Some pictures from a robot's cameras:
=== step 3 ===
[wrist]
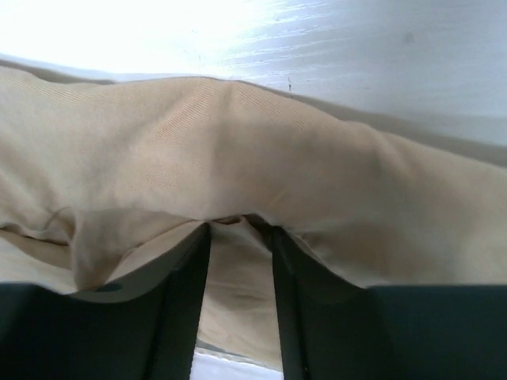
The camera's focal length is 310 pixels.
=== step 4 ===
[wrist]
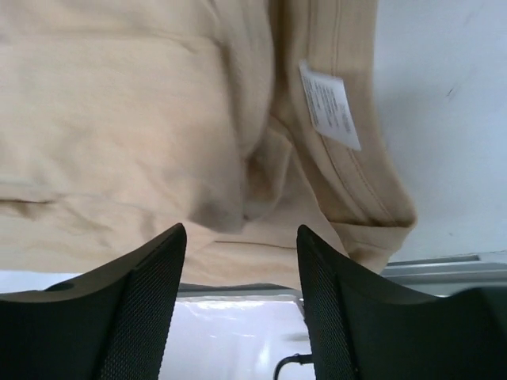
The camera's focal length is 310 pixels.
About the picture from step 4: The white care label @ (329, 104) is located 2.7 inches from the end effector's fingertips.
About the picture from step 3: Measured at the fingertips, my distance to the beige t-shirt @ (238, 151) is 1.8 inches.
